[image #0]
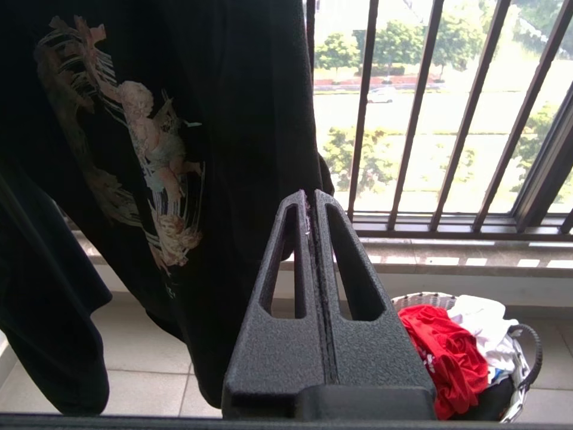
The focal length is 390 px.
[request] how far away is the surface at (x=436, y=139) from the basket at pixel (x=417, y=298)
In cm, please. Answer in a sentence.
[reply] A straight line from the basket at pixel (x=417, y=298) to the surface at (x=436, y=139) would be 40.8 cm long.
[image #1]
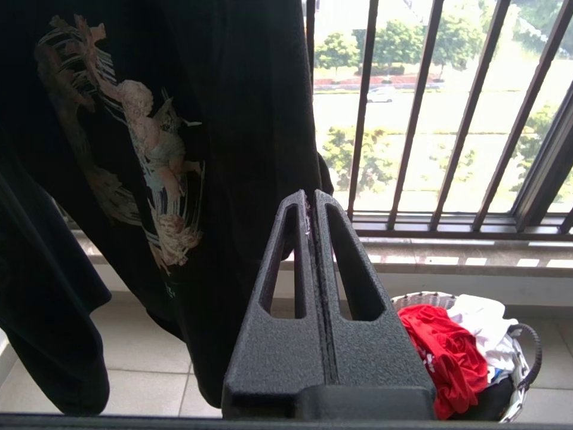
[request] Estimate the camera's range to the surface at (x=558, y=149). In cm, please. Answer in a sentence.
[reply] The picture puts the surface at (x=558, y=149) at a depth of 99.5 cm.
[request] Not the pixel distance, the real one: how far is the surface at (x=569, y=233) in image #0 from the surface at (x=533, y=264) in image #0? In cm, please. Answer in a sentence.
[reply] The distance from the surface at (x=569, y=233) in image #0 to the surface at (x=533, y=264) in image #0 is 13.9 cm.
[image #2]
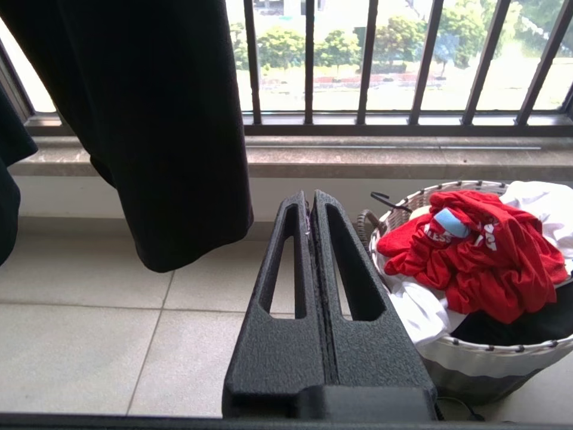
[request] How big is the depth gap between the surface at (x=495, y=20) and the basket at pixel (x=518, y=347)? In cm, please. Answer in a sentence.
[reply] In this image, the surface at (x=495, y=20) is behind the basket at pixel (x=518, y=347) by roughly 28.0 cm.
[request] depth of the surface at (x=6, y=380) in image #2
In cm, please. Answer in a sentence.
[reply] The picture puts the surface at (x=6, y=380) in image #2 at a depth of 82.0 cm.
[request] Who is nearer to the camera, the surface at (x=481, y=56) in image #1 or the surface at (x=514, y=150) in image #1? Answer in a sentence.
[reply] Comparing the surface at (x=481, y=56) in image #1 with the surface at (x=514, y=150) in image #1, the nearer to the camera is the surface at (x=481, y=56) in image #1.
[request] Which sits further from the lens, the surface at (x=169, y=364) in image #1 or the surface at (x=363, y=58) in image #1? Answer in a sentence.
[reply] Looking at the surface at (x=363, y=58) in image #1 and the surface at (x=169, y=364) in image #1, the one further back is the surface at (x=169, y=364) in image #1.
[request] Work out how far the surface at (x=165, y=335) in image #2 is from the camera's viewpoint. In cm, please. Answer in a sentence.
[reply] Along the camera's viewing axis, the surface at (x=165, y=335) in image #2 is 89.9 cm out.
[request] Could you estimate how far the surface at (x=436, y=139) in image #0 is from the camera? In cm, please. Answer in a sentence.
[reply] The estimated depth of the surface at (x=436, y=139) in image #0 from the camera is 100.5 cm.
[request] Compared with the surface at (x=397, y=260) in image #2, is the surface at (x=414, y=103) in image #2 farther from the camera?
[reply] yep
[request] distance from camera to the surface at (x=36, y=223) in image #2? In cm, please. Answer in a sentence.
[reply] Measured from the camera, the surface at (x=36, y=223) in image #2 is 111.6 cm away.
